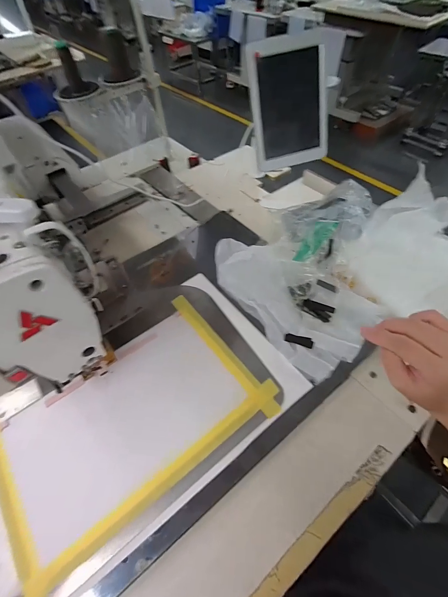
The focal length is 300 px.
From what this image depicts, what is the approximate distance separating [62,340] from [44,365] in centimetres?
4.4

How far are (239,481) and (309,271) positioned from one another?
0.34 m

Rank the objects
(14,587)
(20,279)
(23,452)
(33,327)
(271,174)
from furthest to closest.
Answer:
(271,174) → (23,452) → (14,587) → (33,327) → (20,279)

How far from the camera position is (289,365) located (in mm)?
465

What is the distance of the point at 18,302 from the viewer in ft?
0.88

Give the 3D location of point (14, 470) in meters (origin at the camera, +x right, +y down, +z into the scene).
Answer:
(-0.315, 0.259, 0.446)

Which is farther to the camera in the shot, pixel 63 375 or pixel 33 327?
pixel 63 375

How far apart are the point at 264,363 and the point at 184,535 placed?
242 millimetres

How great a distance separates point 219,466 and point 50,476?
0.967ft

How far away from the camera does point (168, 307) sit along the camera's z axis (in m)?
0.57

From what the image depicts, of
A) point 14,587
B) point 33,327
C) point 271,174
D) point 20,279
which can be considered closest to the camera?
point 20,279

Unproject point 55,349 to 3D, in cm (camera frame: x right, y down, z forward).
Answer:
(-19.0, 5.8, 33.3)

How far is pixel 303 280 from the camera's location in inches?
20.40

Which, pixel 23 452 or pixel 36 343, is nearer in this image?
pixel 36 343

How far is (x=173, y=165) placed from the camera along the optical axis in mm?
989

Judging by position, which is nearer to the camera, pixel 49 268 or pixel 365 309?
pixel 49 268

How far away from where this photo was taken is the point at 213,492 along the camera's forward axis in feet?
1.23

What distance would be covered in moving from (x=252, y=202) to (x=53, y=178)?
504mm

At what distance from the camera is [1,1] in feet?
5.37

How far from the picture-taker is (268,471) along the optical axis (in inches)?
15.50

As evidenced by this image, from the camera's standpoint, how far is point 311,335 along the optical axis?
485 mm

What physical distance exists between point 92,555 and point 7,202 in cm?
39.5

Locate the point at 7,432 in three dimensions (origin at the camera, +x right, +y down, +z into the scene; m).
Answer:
(-0.315, 0.196, 0.431)
